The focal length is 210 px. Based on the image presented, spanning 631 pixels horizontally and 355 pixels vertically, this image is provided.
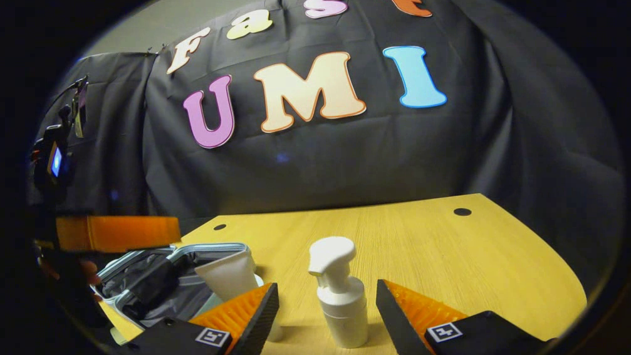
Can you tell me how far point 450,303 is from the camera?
0.20 m

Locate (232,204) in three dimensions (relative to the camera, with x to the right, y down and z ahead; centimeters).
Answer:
(-36.2, 12.7, 81.6)

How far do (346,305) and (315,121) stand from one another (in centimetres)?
62.7

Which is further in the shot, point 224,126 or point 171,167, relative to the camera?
point 171,167

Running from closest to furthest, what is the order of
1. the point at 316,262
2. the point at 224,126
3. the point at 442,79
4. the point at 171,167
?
the point at 316,262 < the point at 442,79 < the point at 224,126 < the point at 171,167

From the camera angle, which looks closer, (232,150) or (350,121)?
(350,121)

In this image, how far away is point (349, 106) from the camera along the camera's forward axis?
0.63 m

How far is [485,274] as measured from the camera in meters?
0.22

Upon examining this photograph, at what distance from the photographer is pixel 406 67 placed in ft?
1.86

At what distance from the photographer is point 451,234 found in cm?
39.0

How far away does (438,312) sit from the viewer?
7.4 cm

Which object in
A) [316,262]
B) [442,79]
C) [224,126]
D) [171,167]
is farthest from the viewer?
[171,167]

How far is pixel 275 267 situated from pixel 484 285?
0.44m

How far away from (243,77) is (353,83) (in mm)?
431

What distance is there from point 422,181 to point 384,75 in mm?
449

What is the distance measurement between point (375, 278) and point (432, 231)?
8.86 inches

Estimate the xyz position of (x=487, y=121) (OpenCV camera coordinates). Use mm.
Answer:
(651, -276, 531)

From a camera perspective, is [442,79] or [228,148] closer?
[442,79]

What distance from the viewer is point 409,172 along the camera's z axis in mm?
640

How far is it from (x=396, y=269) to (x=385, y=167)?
412 mm

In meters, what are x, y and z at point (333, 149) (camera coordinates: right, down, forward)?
(0.059, -0.108, 0.674)

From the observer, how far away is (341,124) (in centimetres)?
64.8

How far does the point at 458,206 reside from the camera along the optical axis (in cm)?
52.9
